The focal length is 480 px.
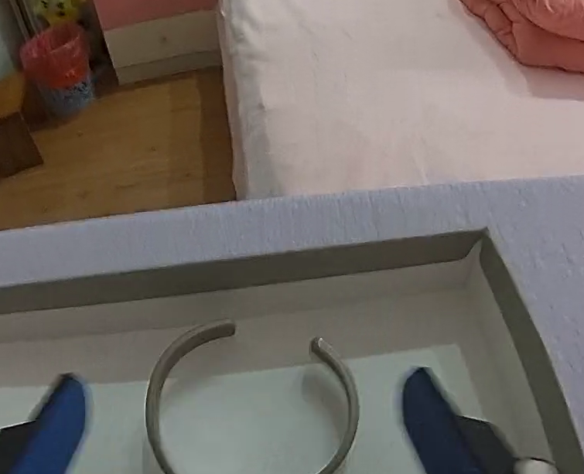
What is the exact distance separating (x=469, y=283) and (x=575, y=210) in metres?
0.090

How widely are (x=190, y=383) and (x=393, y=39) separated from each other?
0.965 metres

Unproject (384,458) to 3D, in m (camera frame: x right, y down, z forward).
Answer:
(0.032, 0.072, 0.142)

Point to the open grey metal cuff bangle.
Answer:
(254, 430)

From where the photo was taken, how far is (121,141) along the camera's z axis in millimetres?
1487

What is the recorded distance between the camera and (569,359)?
161 millimetres

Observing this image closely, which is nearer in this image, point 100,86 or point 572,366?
point 572,366

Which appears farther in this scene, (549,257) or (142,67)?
(142,67)

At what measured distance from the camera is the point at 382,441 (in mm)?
146

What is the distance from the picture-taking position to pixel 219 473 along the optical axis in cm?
14.1

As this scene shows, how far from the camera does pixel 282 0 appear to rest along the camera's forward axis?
1.120m

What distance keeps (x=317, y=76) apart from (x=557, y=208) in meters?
0.716

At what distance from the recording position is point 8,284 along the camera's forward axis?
16.1 cm

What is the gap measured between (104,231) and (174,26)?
5.368ft

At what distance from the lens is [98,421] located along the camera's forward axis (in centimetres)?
15.2

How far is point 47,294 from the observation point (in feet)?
0.541

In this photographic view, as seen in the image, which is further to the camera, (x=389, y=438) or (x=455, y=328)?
(x=455, y=328)

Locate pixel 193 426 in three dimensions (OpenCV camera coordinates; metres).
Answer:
(-0.033, 0.065, 0.152)

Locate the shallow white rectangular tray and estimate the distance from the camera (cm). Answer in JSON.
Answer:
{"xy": [494, 275], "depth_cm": 16.5}
